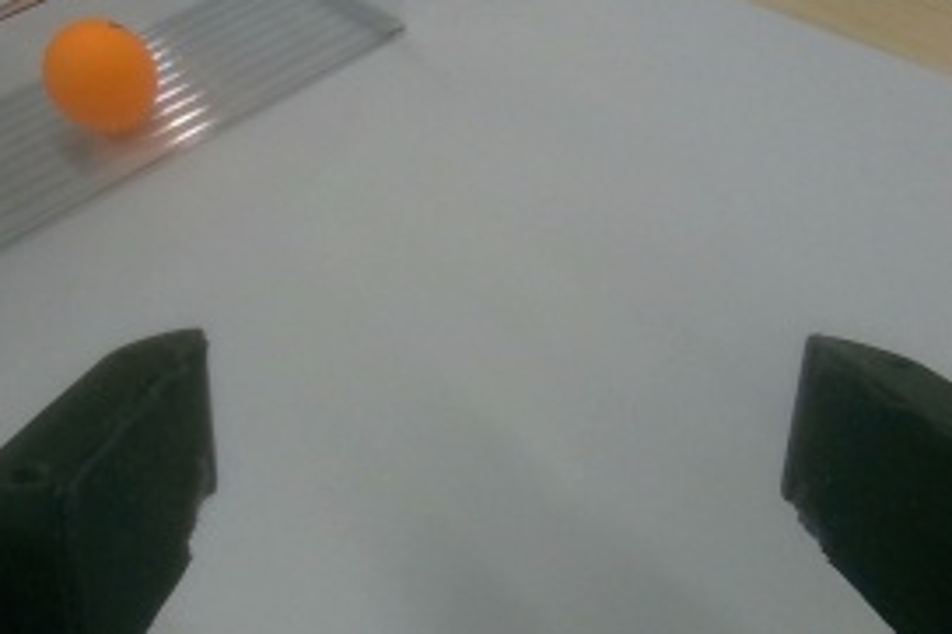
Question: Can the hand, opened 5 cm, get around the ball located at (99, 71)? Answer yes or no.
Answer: Yes.

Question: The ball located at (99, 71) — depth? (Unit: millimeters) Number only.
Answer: 275

